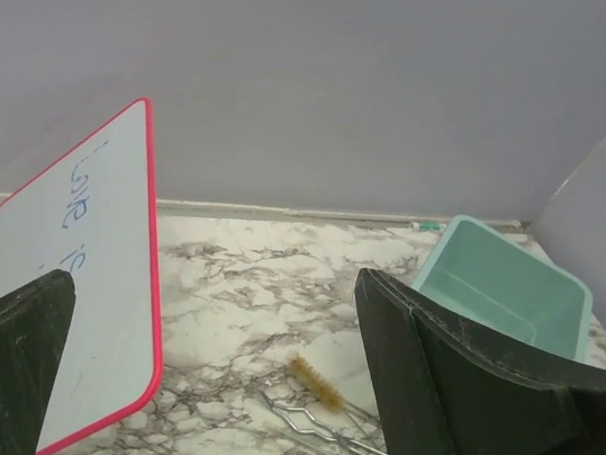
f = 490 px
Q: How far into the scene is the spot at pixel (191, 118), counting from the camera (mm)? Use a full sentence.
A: From the lens, the spot at pixel (191, 118) is about 717 millimetres away.
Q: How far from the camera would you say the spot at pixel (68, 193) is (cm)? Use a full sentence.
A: The estimated depth of the spot at pixel (68, 193) from the camera is 56.7 centimetres.
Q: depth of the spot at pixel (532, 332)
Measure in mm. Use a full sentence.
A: Relative to the camera, the spot at pixel (532, 332) sits at a depth of 802 millimetres.
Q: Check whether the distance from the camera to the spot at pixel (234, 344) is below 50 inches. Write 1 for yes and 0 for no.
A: 1
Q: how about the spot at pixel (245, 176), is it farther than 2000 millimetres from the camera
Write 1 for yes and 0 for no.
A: 0
